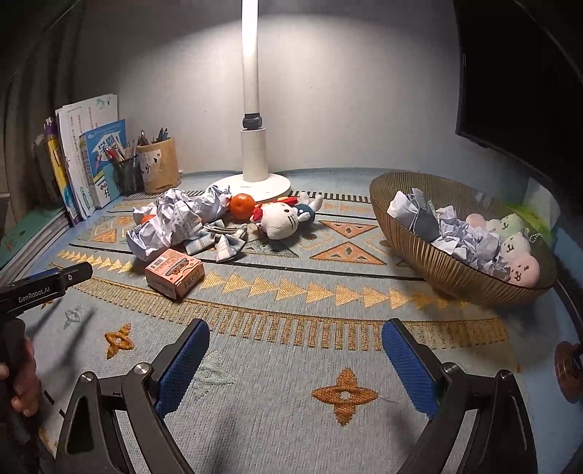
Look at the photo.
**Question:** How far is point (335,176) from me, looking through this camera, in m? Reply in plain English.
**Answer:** In this image, the depth of point (335,176) is roughly 0.447 m.

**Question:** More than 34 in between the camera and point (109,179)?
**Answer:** nope

